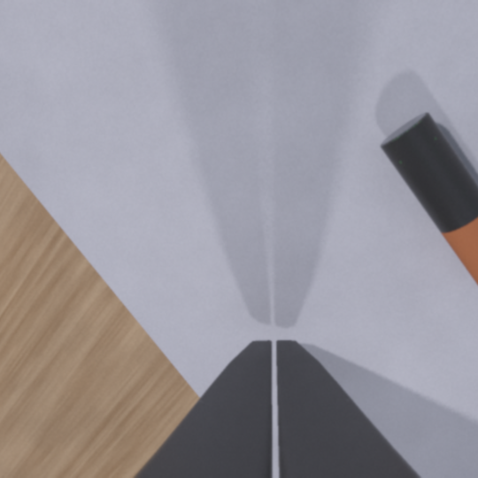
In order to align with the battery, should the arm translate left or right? right
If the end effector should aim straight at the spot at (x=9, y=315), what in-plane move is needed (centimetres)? 9.2 left / 0.2 up
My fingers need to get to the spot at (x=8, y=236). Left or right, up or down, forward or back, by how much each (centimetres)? 8.7 left / 3.0 up / 1.9 forward
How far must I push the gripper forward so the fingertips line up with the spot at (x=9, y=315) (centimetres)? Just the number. 2.4
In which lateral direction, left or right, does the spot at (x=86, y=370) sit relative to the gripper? left
